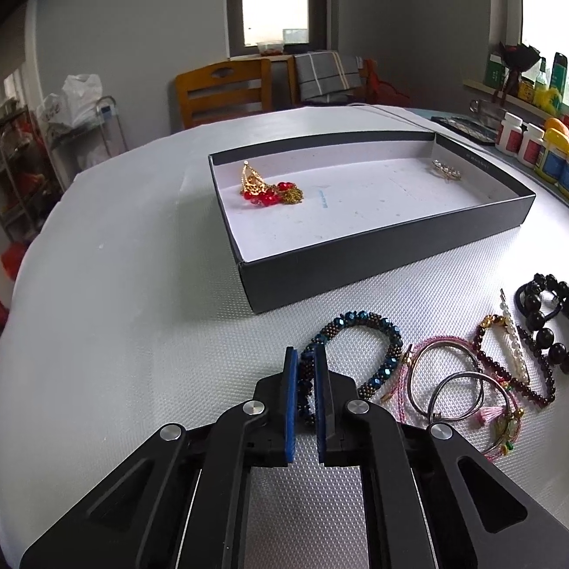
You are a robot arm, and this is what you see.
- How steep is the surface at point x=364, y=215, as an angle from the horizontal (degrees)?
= 1
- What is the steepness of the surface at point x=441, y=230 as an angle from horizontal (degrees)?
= 87
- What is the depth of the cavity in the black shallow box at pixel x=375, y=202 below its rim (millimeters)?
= 38
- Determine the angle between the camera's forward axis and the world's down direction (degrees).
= 41
